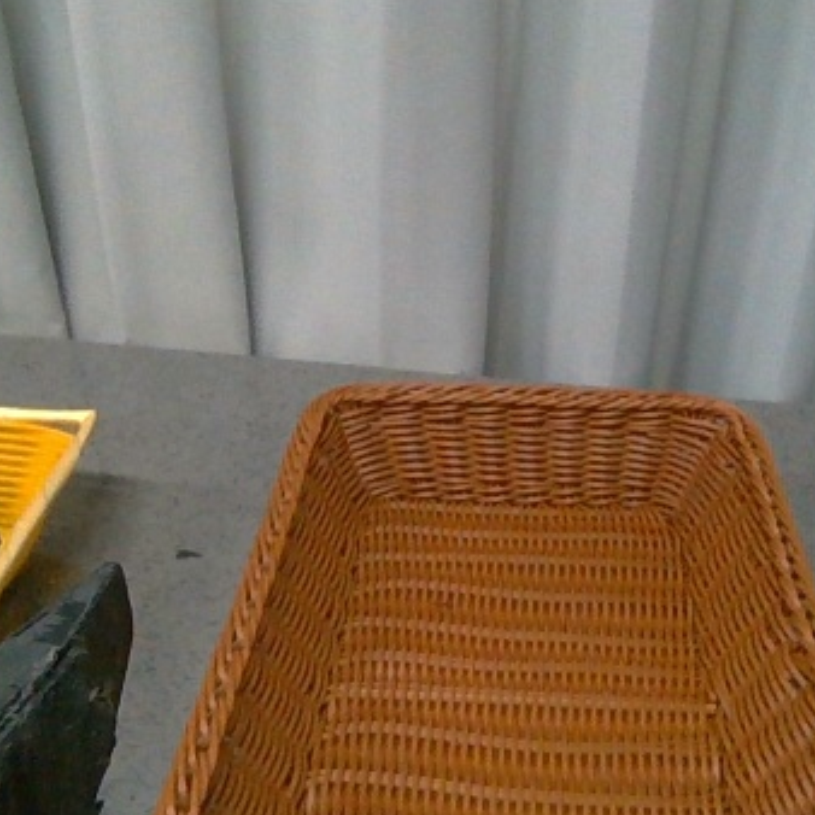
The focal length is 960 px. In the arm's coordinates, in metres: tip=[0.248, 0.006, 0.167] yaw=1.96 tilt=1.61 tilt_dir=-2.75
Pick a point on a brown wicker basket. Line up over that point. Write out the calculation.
Brown wicker basket: at (526, 693)
Where the gripper would land: below the picture
Gap right in the picture ≈ 0.030 m
Gap up in the picture ≈ 0.230 m
Picture right, in the arm's axes = (cos(yaw), sin(yaw)) = (cos(1.96), sin(1.96)) = (-0.379, 0.925)
Picture up, in the arm's axes = (-sin(yaw), cos(yaw)) = (-0.925, -0.379)
Move = gap right * picture right + gap up * picture up = 0.030 * (-0.379, 0.925) + 0.230 * (-0.925, -0.379) = (-0.224, -0.059) m
New position = tip + move = (0.248, 0.006) + (-0.224, -0.059) = (0.024, -0.053) m
Distance to move = sqrt((-0.224)^2 + (-0.059)^2) = 0.232 m
Lined up to begin with (within 0.02 m)? 0.232 >= 0.02, so no
